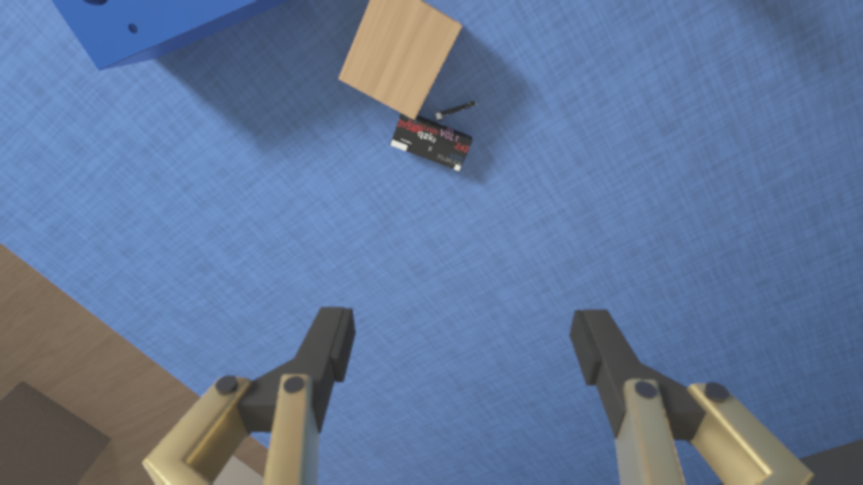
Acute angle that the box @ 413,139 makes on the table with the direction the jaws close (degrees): 22
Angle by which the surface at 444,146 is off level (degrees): 0
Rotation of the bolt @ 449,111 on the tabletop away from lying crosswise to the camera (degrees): 18
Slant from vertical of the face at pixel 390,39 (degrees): 90
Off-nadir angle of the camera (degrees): 29
